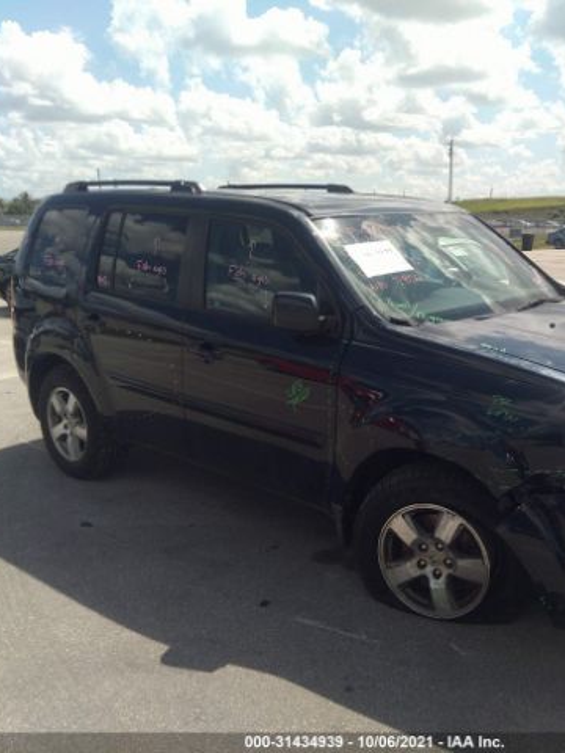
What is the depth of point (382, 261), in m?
3.94
